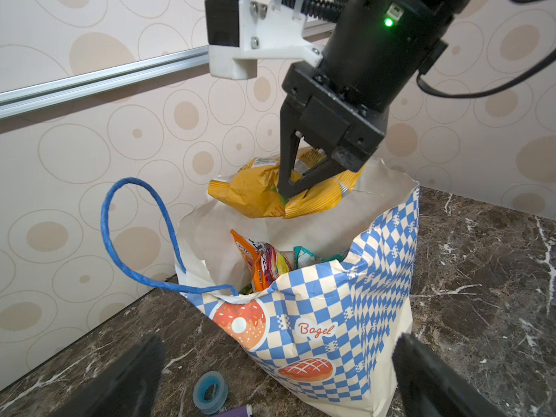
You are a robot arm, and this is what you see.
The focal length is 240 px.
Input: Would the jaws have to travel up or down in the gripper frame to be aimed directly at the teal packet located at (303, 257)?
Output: Down
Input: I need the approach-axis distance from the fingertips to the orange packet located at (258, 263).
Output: Roughly 23.4 centimetres
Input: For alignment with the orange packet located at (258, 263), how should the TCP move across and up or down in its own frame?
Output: 3.3 centimetres to the left / 14.9 centimetres down
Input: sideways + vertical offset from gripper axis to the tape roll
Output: 10.9 centimetres to the left / 32.4 centimetres down
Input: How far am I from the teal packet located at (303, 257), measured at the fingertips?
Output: Roughly 37.7 centimetres
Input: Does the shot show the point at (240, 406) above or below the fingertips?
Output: Below
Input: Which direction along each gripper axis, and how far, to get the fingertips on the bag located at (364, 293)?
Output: 8.1 centimetres to the right / 7.9 centimetres down / 10.5 centimetres forward
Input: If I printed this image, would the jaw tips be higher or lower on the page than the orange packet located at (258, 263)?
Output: Lower
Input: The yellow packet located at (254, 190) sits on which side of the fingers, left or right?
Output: Left
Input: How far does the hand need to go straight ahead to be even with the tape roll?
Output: Roughly 15.5 centimetres
